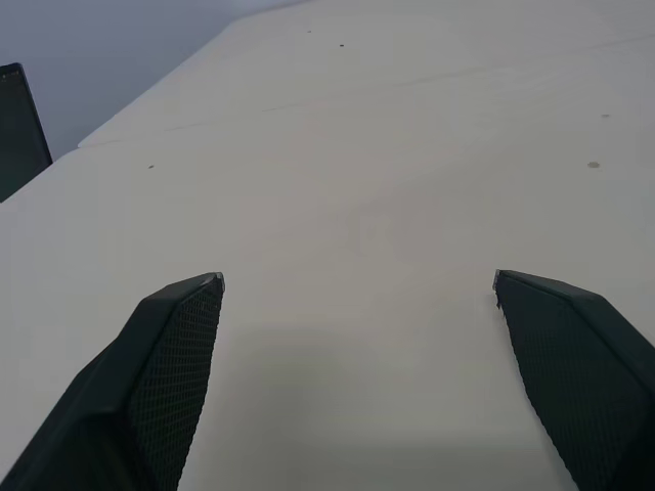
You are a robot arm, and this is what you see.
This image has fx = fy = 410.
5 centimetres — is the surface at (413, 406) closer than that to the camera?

no

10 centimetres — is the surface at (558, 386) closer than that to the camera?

yes

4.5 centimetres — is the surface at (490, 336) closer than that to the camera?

no

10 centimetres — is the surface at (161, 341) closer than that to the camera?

yes

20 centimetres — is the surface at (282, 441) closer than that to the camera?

yes

